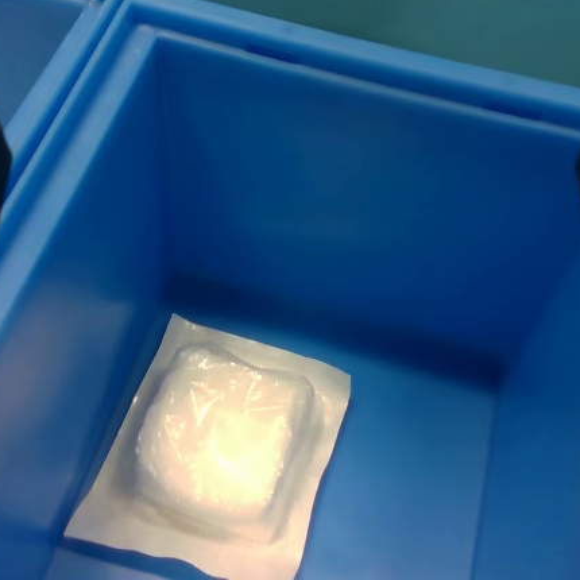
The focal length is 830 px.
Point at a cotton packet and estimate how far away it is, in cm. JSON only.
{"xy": [209, 478], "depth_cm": 26.2}
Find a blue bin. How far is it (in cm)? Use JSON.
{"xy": [359, 205], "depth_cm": 27.5}
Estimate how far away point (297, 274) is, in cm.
31.3
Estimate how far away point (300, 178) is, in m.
0.272
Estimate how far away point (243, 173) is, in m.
0.276
